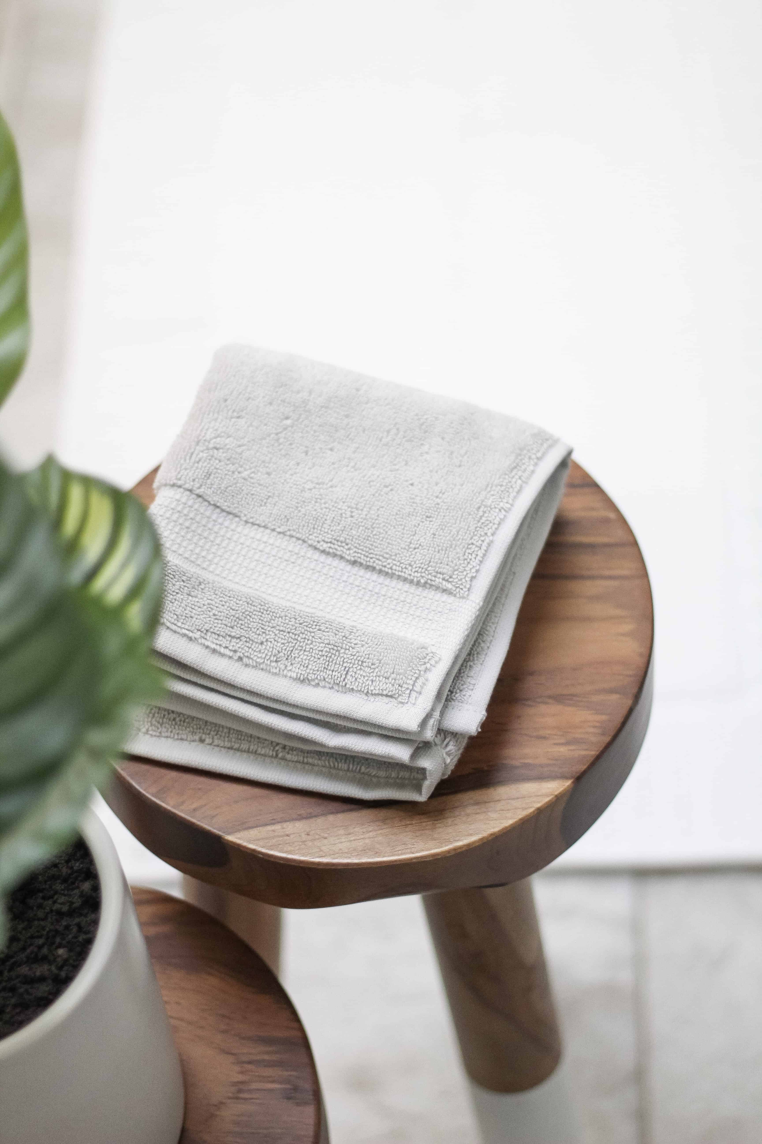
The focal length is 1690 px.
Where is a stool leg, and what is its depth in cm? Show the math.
Position in the image: (240, 918)
Edge pixels: (183, 875), (280, 945)
Size in pixels = √((280 - 183)² + (945 - 875)²) = 120 px
Actual size ≈ 5.6 cm
Distance = focal length × actual size / size in pixels = 1690 × 5.6 / 120 = 78.9 cm
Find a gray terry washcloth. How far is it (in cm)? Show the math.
Position in the image: (339, 576)
Edge pixels: (268, 781), (404, 387)
Size in pixels = √((404 - 268)² + (781 - 387)²) = 417 px
Actual size ≈ 16.1 cm
Distance = focal length × actual size / size in pixels = 1690 × 16.1 / 417 = 65.2 cm
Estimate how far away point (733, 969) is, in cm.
96.6
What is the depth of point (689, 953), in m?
0.978
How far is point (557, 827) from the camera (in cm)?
63.3
